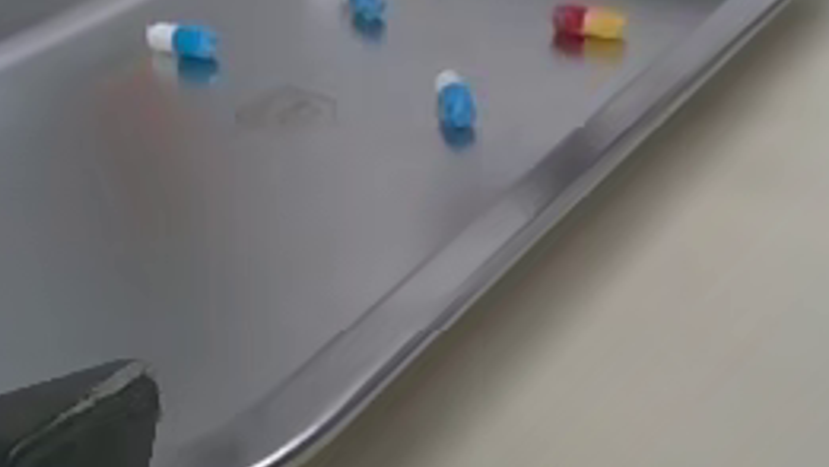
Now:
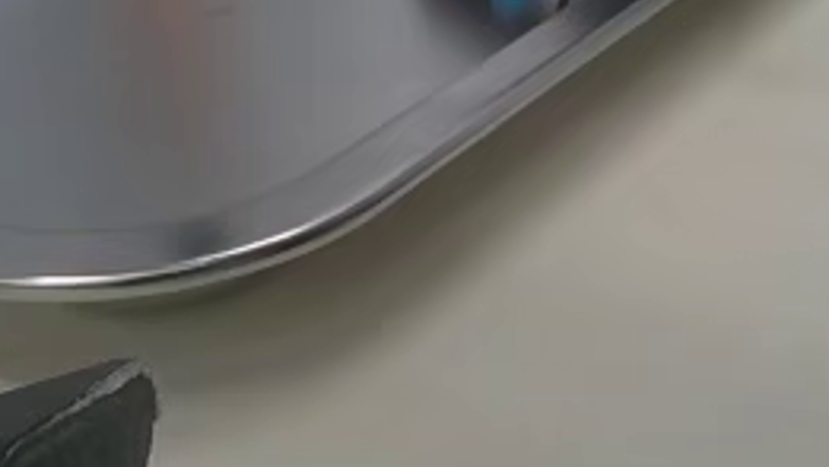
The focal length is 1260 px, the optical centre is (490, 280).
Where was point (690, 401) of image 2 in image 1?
out of view
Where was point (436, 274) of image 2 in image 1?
out of view
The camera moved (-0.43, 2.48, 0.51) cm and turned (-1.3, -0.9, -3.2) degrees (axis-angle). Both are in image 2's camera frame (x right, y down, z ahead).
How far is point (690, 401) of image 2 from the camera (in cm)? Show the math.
Match in image 1: out of view, so can't triangulate
Estimated depth: about 16.2 cm
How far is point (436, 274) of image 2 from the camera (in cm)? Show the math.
Match in image 1: out of view, so can't triangulate
Estimated depth: about 18.4 cm
